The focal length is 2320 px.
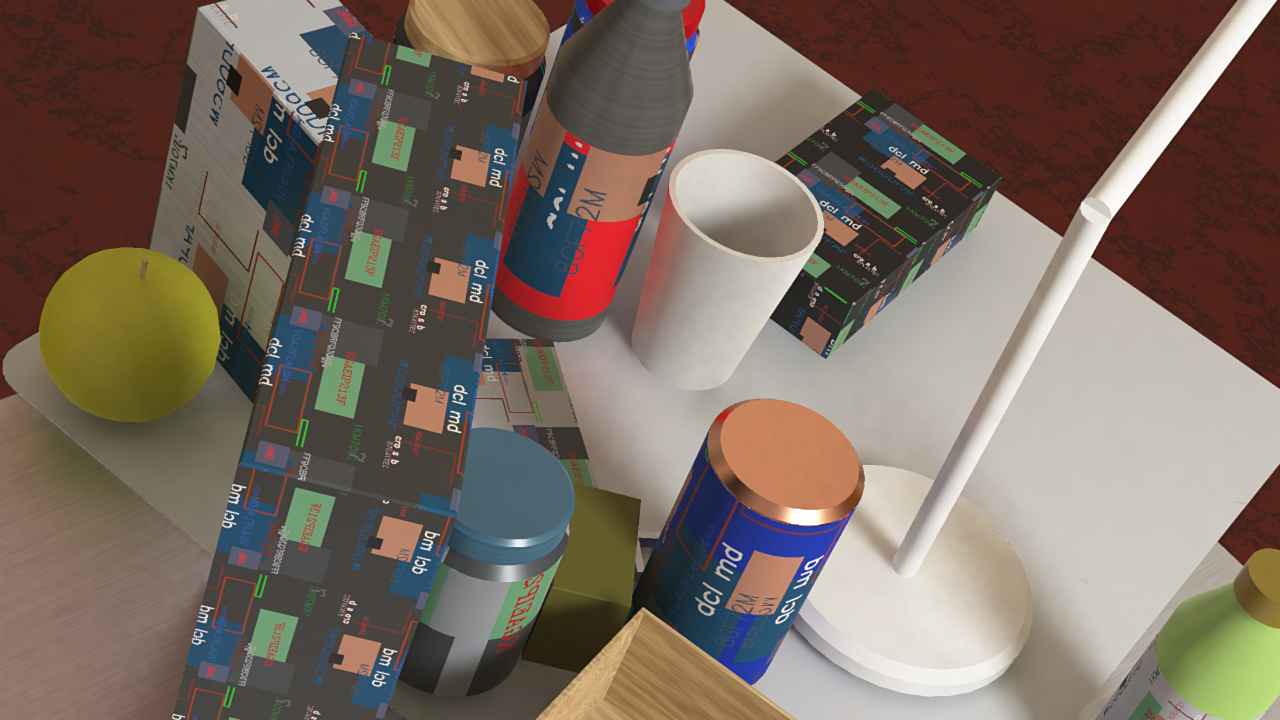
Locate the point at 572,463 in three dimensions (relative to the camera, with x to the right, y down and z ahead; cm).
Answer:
(-2.9, 4.5, 101.0)

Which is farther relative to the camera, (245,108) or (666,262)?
(666,262)

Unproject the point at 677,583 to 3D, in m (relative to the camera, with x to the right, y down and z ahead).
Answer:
(0.015, 0.091, 0.942)

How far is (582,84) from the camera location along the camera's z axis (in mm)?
1004

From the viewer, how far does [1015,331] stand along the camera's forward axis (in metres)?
0.887

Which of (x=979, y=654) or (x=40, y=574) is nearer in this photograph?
(x=40, y=574)

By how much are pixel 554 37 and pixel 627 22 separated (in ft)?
0.914

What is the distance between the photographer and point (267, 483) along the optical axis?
61.6 cm

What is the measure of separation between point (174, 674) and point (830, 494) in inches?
10.51

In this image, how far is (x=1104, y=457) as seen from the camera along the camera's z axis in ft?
3.798

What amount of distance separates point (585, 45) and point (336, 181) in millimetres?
325

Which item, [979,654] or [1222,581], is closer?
[979,654]

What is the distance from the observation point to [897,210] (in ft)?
3.884

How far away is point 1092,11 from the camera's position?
3009 millimetres

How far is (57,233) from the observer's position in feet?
7.203

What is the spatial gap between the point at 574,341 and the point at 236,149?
0.213m

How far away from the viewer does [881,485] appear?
1071 mm

